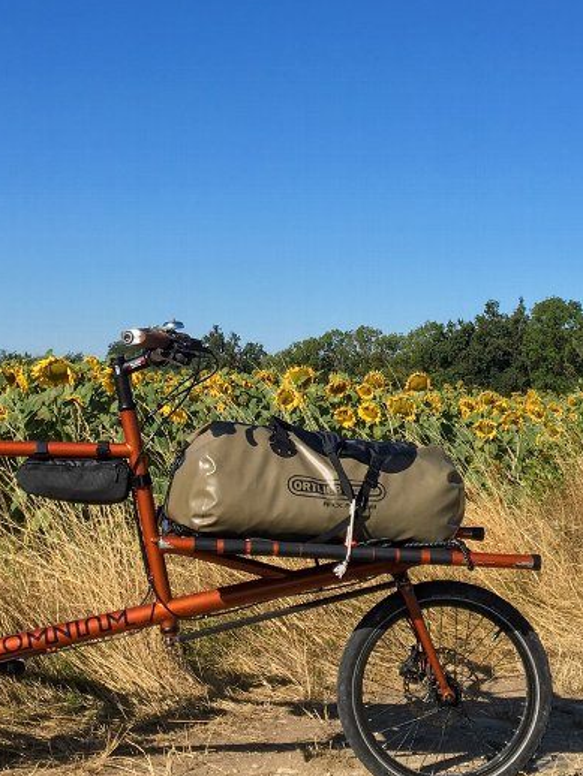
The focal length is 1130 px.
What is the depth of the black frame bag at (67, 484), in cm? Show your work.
Edge pixels: (17, 481), (132, 481)
True size ≈ 33.9 cm
Size in pixels = 132 - 17 = 115 px
Depth = focal length * true size / size in pixels = 1130 * 33.9 / 115 = 333.1 cm
